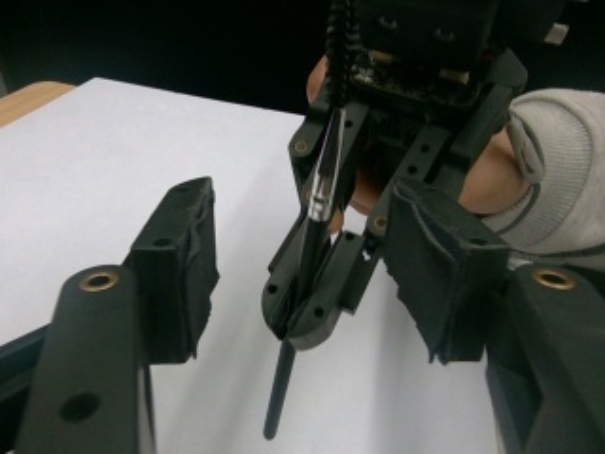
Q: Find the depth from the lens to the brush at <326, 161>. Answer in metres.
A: 0.115 metres
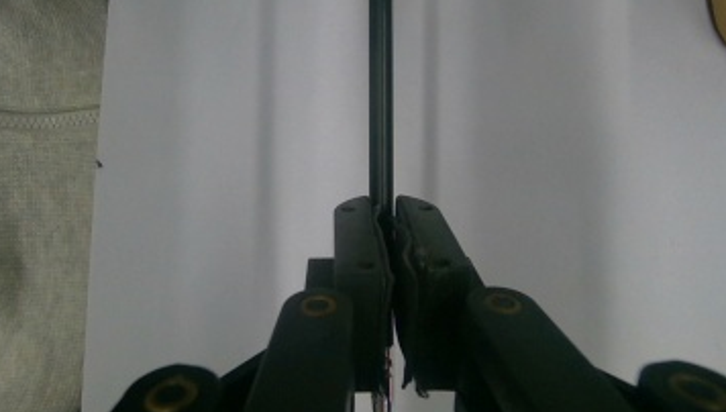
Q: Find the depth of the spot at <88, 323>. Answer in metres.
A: 0.182 metres
